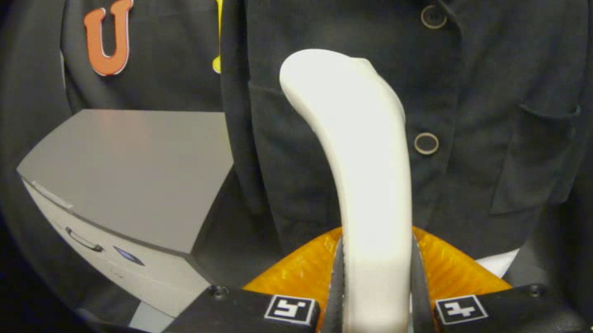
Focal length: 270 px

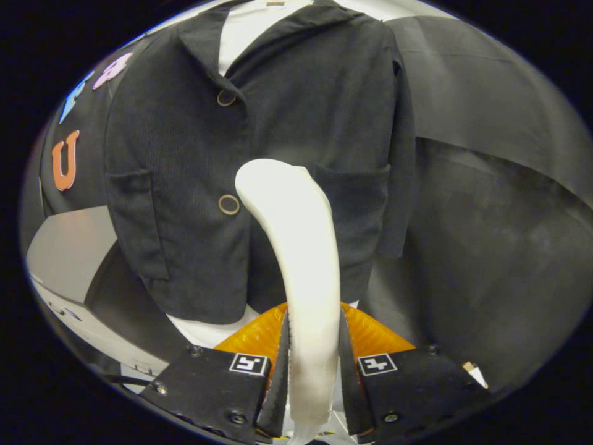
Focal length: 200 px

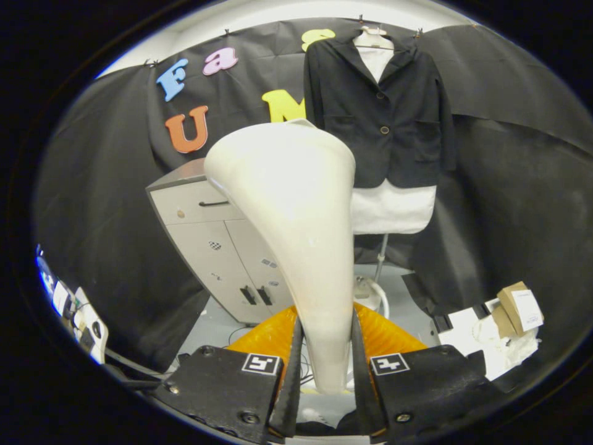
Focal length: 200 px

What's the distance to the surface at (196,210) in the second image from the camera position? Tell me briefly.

The depth is 174 millimetres.

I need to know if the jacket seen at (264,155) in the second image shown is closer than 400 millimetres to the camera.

Yes

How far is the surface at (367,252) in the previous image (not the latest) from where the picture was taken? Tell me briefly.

Depth: 237 millimetres.

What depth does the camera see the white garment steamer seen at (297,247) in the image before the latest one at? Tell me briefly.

115 millimetres.

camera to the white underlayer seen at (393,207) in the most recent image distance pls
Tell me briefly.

I'd say 549 millimetres.

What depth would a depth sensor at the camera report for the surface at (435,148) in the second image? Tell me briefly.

It's 370 millimetres away.

